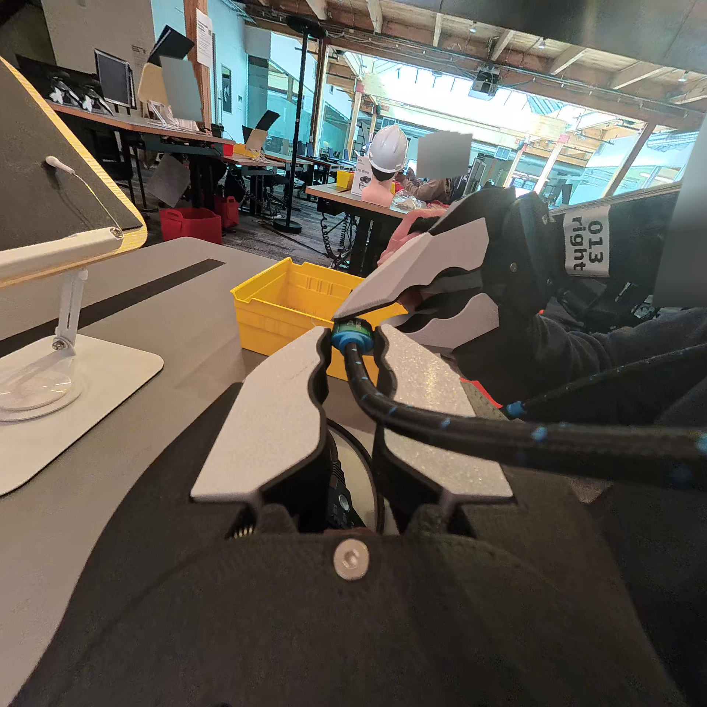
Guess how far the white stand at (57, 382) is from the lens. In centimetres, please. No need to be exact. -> Its depth is about 35 cm.
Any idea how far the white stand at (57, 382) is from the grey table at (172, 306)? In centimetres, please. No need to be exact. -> Straight line: 24 cm.
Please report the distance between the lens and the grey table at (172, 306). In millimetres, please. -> Estimated at 553 mm.
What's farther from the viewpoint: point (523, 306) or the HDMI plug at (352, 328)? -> Farther: point (523, 306)
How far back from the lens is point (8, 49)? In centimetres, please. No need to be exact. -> I'd estimate 471 cm.
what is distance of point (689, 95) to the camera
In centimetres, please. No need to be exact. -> Its depth is about 430 cm.
